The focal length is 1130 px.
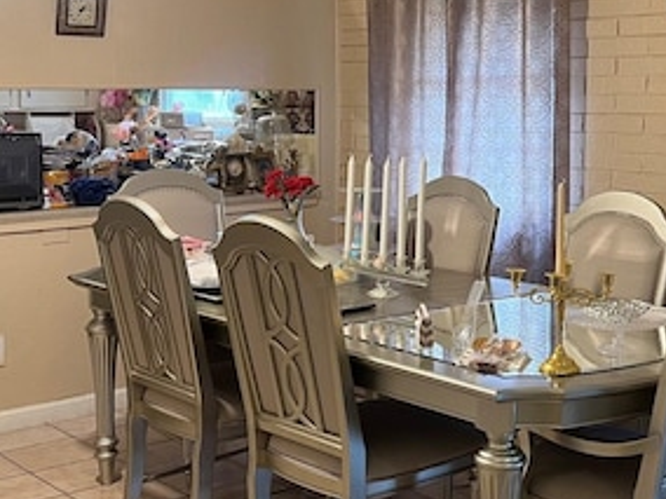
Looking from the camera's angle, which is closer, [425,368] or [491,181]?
[425,368]

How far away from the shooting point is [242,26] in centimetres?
523

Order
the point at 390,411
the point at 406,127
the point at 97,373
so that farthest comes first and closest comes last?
1. the point at 406,127
2. the point at 97,373
3. the point at 390,411

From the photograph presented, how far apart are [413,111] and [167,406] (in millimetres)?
2025

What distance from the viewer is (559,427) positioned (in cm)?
249

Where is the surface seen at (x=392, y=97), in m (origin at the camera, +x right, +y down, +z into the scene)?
(0.27, -0.69, 5.08)

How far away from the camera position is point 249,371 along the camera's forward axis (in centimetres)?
306

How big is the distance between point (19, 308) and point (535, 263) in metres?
2.09

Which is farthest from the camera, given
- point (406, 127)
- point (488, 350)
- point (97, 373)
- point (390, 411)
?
point (406, 127)

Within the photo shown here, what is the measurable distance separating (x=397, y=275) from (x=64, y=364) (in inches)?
70.9

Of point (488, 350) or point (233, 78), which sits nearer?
point (488, 350)

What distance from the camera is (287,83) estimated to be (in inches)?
213

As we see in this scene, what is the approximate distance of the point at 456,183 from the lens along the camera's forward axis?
4110 millimetres

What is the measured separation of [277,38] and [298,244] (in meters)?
2.80

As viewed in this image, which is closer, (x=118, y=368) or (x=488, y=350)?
(x=488, y=350)

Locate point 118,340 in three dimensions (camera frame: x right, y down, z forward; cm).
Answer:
(-72, 31, 394)

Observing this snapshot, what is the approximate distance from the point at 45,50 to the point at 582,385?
3.03m

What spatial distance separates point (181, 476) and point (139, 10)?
6.63 feet

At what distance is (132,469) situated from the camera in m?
3.67

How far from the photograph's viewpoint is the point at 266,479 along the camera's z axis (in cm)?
313

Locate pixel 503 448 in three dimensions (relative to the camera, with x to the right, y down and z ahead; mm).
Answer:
(381, 445, 2509)

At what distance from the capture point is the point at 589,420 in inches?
98.7

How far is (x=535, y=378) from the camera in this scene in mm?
2503
